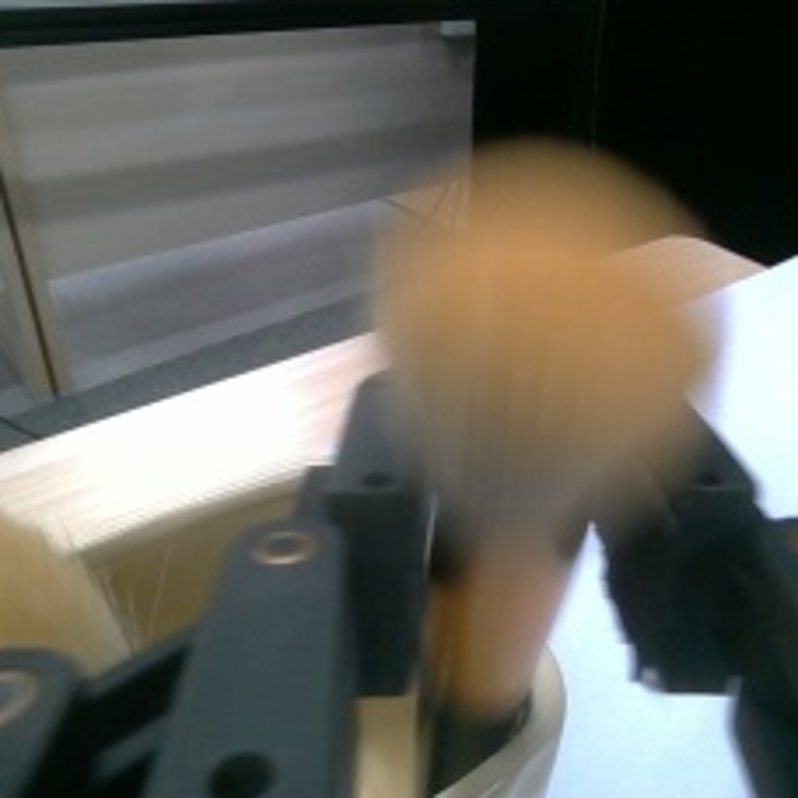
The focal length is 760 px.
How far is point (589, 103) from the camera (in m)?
1.360
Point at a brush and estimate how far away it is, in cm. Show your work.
Location: (547, 355)
Opposite edges: (426, 475), (687, 446)
Size in pixels = √((687 − 426)² + (475 − 446)²) = 263 px
Physical size ≈ 2.9 cm
Depth = focal length × physical size / size in pixels = 760 × 2.9 / 263 = 8.4 cm
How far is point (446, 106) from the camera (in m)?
1.736
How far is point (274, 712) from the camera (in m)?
0.051
